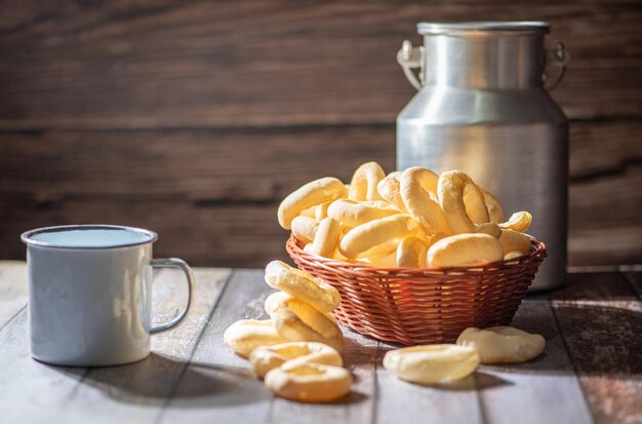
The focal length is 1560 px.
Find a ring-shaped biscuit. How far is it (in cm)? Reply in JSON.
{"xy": [432, 362], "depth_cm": 95.4}
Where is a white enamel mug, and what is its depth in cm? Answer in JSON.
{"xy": [92, 293], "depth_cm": 96.8}
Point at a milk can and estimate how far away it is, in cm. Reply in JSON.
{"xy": [493, 120], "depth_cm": 117.4}
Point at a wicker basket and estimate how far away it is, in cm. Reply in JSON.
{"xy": [424, 296], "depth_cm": 101.2}
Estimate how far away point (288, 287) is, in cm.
99.8
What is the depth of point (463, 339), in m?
1.00
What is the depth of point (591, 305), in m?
1.15
